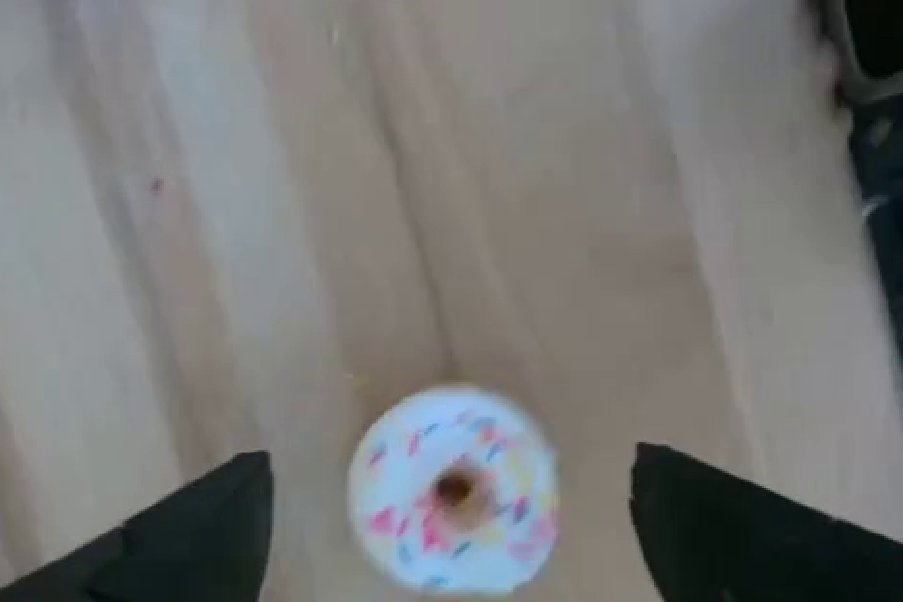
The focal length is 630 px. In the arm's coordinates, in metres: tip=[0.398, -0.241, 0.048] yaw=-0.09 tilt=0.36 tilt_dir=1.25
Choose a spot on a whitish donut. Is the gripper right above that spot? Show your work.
Whitish donut: pixel (456, 491)
Where the gripper would land: (424, 439)
Gap right in the picture ≈ 0.008 m
Gap up in the picture ≈ -0.014 m
Picture right, in the arm's axes = (cos(yaw), sin(yaw)) = (cos(-0.09), sin(-0.09)) = (0.996, -0.090)
Picture up, in the arm's axes = (-sin(yaw), cos(yaw)) = (0.090, 0.996)
Move = gap right × picture right + gap up × picture up = 0.008 × (0.996, -0.090) + (-0.014) × (0.090, 0.996) = (0.007, -0.015) m
Goal = tip + move = (0.398, -0.241) + (0.007, -0.015) = (0.405, -0.256) m
Distance to move = √(0.007² + (-0.015)²) = 0.017 m
Lined up (within 0.02 m)? 0.017 < 0.02, so yes
